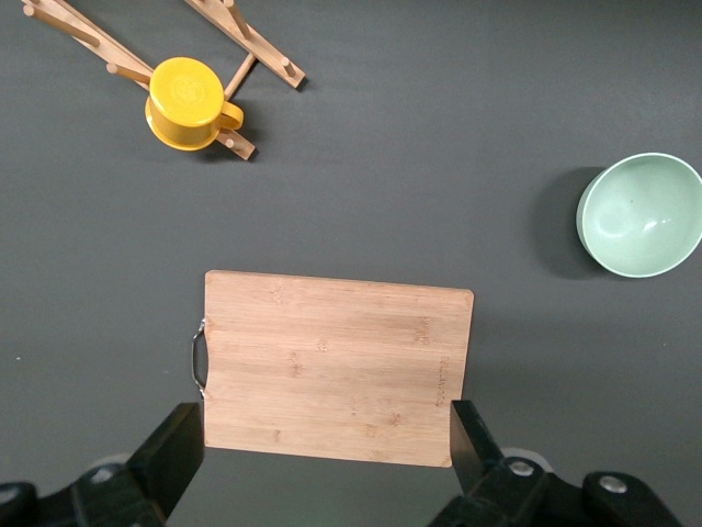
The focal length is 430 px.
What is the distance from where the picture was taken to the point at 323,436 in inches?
21.89

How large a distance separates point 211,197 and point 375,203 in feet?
0.661

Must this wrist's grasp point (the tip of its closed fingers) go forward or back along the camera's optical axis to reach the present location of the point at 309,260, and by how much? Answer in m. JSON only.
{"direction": "forward", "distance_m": 0.365}

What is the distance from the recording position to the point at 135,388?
56.4 centimetres

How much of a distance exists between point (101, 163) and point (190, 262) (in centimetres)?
16.1

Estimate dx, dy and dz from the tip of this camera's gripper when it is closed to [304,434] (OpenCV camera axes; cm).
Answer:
(-5.5, 15.6, 39.2)

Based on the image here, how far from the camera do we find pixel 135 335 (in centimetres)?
55.2

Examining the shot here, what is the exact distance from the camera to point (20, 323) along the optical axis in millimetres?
553

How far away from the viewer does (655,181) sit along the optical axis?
48.3 cm

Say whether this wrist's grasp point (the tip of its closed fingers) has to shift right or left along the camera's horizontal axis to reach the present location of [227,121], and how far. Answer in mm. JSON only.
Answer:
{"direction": "left", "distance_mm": 123}

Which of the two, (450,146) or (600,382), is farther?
(600,382)

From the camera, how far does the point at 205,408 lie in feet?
1.823

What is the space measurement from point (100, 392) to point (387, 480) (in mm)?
405

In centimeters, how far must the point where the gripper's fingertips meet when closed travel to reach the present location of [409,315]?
36.7

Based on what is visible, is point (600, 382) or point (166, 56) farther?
point (600, 382)

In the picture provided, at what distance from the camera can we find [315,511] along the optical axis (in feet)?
1.921

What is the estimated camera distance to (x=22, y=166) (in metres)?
0.519

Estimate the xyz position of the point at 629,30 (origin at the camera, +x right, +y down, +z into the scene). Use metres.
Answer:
(0.310, -0.268, 0.475)

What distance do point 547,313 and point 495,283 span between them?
7.8 cm

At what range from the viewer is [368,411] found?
547 millimetres

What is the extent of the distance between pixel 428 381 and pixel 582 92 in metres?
0.389

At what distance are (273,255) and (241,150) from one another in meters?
0.129

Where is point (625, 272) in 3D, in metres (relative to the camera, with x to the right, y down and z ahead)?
(0.306, 0.005, 0.475)

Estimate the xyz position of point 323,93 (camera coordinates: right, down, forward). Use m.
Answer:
(-0.037, -0.204, 0.496)
